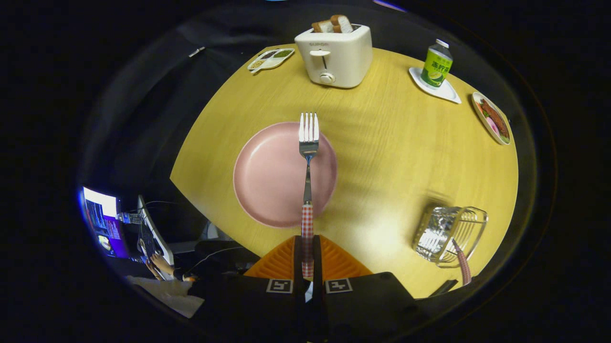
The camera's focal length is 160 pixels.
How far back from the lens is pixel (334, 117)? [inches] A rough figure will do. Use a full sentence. The distance between the lens and pixel (334, 117) is 11 in.
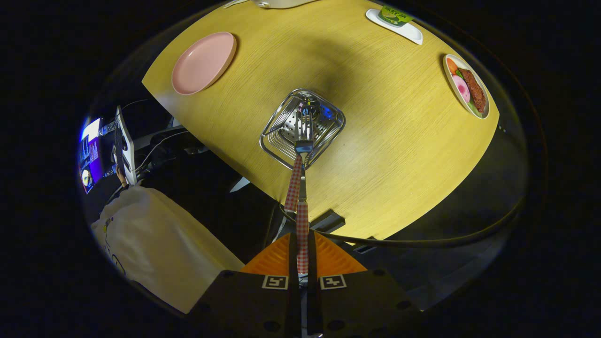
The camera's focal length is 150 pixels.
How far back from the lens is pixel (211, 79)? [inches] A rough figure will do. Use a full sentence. The distance between the lens and pixel (211, 79) is 8 in.
